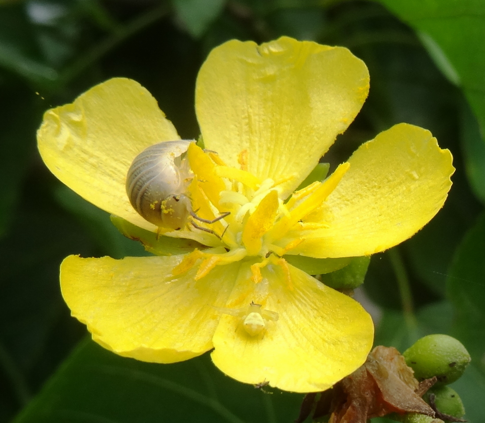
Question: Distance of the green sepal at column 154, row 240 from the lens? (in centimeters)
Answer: 9.1 cm.

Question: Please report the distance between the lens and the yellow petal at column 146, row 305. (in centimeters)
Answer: 8.7 cm.

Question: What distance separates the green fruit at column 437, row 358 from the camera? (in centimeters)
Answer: 8.2 cm.

